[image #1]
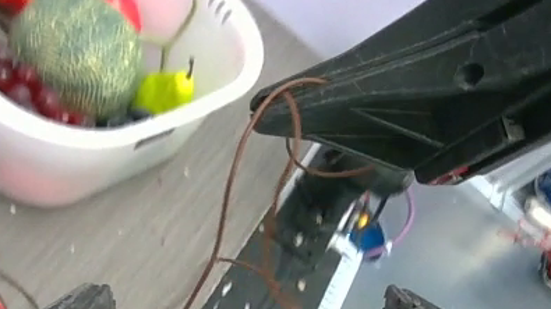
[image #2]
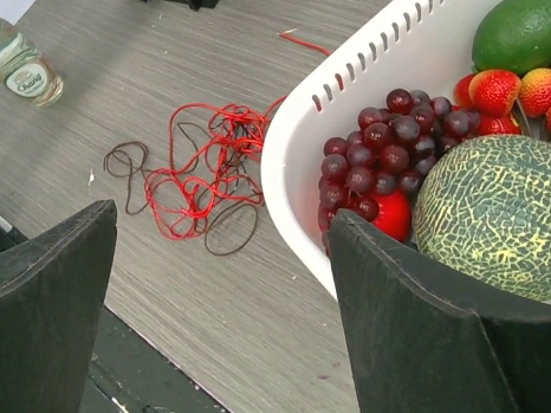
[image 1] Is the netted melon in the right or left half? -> Left.
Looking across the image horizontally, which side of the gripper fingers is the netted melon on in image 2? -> Right.
